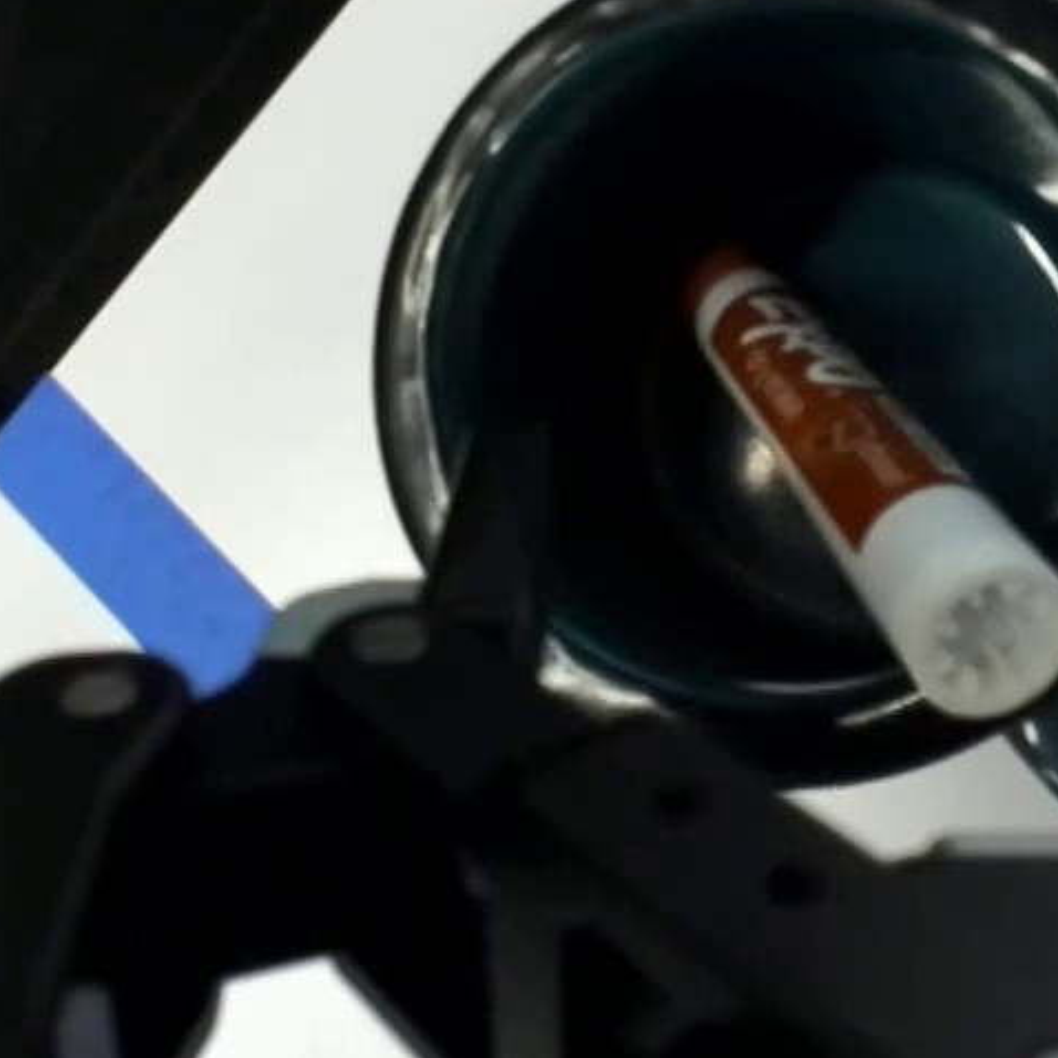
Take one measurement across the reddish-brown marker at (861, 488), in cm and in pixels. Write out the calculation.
Physical span ~ 1.8 cm
Opposite edges: (817, 530), (925, 429)
Apparent span = sqrt((925 - 817)**2 + (530 - 429)**2) = 148 px
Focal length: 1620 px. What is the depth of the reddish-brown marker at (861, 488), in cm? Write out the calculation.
Depth = focal length * physical span / apparent span = 1620 * 1.8 / 148 = 19.7 cm
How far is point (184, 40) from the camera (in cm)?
128.2
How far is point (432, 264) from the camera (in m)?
0.20
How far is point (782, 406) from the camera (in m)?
0.21
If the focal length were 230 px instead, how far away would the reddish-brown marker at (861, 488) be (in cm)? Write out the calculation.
Depth = focal length * physical span / apparent span = 230 * 1.8 / 148 = 2.8 cm
